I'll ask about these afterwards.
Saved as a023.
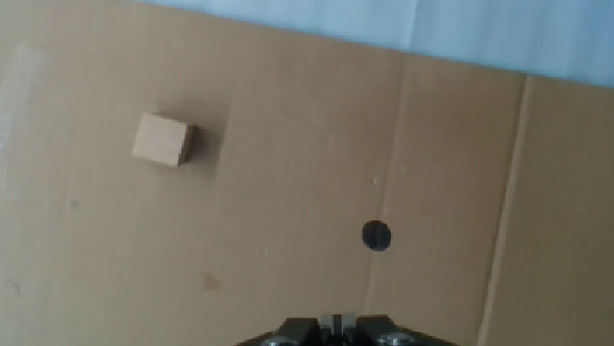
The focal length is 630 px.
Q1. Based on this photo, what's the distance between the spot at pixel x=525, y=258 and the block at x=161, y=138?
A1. About 0.266 m.

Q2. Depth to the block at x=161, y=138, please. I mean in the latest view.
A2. About 0.434 m.

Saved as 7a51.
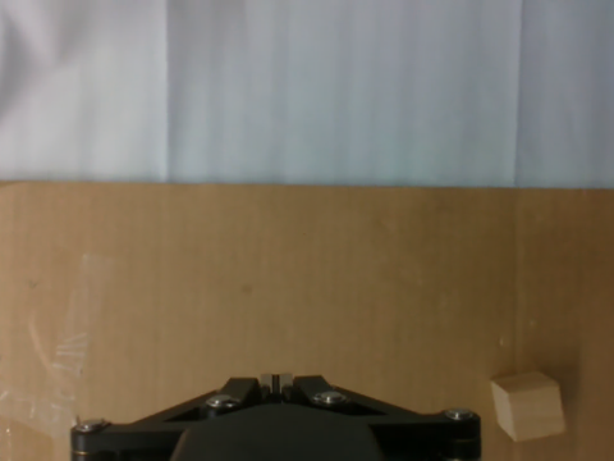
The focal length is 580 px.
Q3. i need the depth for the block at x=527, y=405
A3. About 0.344 m.

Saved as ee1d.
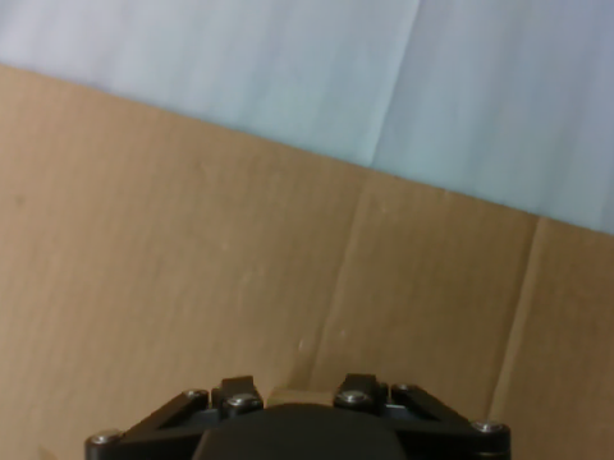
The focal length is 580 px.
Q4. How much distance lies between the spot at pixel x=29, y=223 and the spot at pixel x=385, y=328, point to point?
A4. About 0.186 m.

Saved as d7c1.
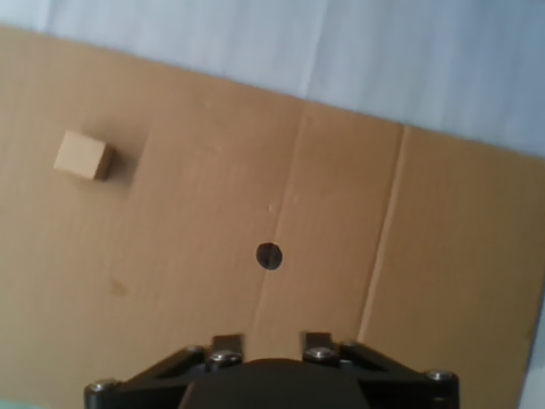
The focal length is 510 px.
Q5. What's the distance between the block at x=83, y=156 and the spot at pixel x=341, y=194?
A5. About 0.201 m.

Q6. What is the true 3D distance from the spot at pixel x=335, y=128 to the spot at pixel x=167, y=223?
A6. About 0.157 m.

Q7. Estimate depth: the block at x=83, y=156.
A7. About 0.379 m.

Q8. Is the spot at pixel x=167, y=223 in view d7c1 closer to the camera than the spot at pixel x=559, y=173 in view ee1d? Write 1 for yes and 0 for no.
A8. 0

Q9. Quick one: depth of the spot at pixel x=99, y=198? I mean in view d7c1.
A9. About 0.409 m.

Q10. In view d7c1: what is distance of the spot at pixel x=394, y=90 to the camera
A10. About 0.429 m.

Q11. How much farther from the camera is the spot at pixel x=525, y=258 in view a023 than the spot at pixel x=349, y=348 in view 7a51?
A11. 0.087 m.

